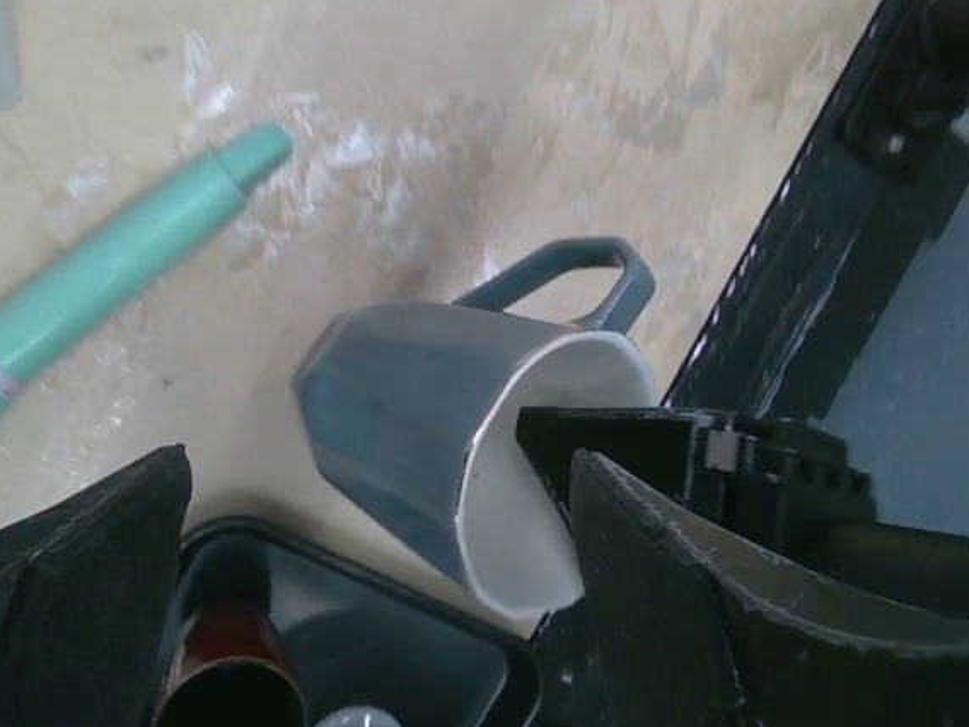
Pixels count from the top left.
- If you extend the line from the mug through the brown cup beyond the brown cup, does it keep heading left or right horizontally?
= left
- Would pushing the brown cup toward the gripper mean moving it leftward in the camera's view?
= no
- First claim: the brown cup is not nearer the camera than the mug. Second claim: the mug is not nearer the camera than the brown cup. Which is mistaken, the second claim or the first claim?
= the second claim
